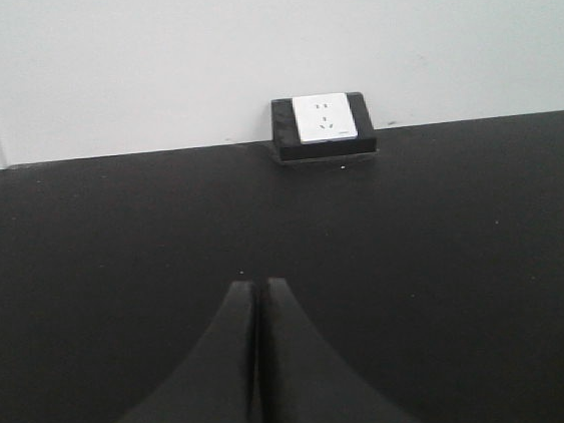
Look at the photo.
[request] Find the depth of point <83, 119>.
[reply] approx. 74.2 cm
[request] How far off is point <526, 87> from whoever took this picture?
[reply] approx. 83.2 cm
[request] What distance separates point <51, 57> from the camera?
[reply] approx. 68.8 cm
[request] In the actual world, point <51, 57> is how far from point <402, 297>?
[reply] approx. 58.0 cm
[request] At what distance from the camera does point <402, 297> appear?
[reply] approx. 46.4 cm
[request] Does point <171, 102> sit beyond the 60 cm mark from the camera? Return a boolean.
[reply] true
